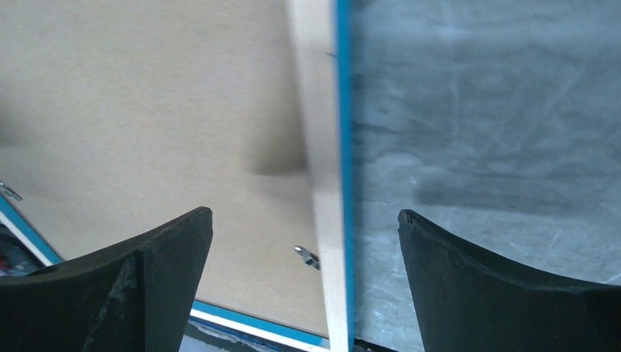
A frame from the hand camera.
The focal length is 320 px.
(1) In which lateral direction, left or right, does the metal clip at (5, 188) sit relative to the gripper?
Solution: Going by the photo, left.
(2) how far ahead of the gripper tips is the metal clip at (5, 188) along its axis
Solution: 9.9 centimetres or so.
